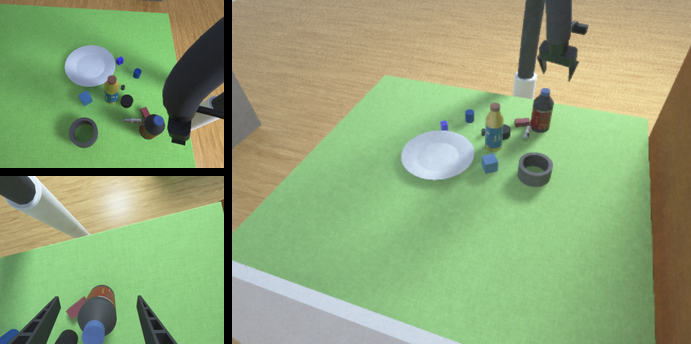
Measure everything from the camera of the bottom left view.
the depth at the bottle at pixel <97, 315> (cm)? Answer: 17.6 cm
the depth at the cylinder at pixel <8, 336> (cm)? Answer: 27.6 cm
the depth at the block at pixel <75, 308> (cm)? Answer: 28.1 cm
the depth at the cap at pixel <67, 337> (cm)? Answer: 27.4 cm
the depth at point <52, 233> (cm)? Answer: 119.5 cm
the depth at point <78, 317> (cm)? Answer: 19.5 cm
